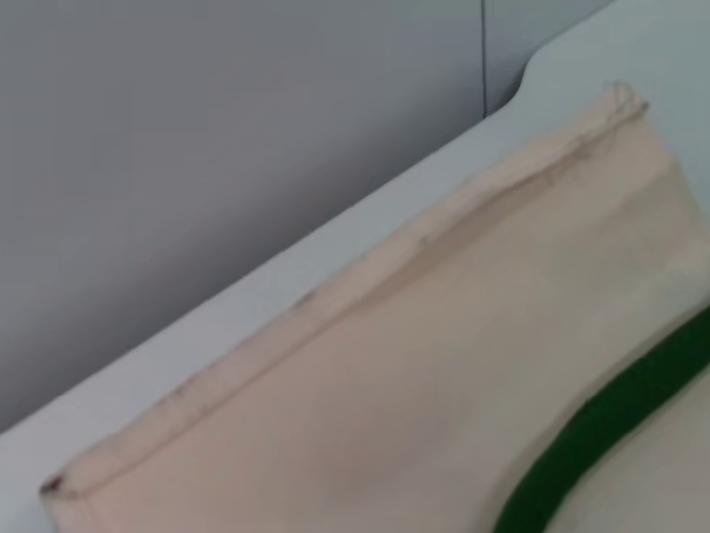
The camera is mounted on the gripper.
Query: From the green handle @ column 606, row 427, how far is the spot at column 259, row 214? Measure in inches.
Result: My estimate is 7.9 inches.
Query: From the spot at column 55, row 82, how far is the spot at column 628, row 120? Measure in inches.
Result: My estimate is 8.5 inches.
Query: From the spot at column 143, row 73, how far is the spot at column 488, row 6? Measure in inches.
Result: My estimate is 7.9 inches.
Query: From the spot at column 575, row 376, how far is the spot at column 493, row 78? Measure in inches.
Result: My estimate is 8.8 inches.
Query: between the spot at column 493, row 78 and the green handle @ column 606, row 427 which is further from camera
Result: The spot at column 493, row 78 lies farther out.
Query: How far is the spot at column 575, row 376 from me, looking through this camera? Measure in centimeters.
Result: Approximately 26.9 centimeters.
